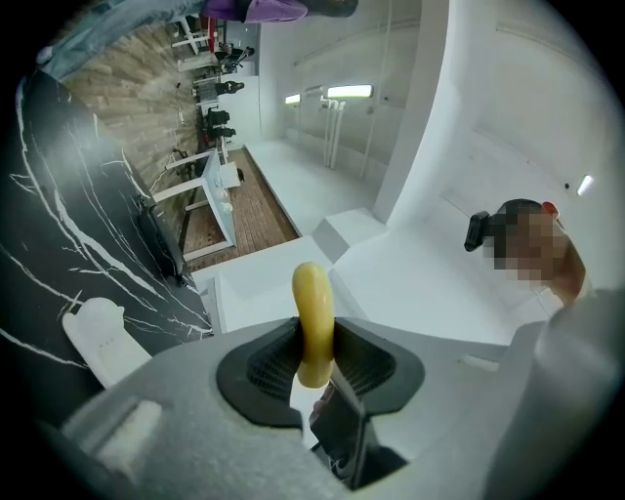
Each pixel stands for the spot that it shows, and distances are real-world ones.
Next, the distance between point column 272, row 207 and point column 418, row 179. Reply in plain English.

The vector from point column 272, row 207 to point column 418, row 179 has a length of 1783 mm.

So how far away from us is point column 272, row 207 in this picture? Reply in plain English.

From the lens, point column 272, row 207 is about 2024 mm away.

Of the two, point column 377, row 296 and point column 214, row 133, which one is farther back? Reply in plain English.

In terms of distance to the camera, between point column 377, row 296 and point column 214, row 133 the larger belongs to point column 214, row 133.

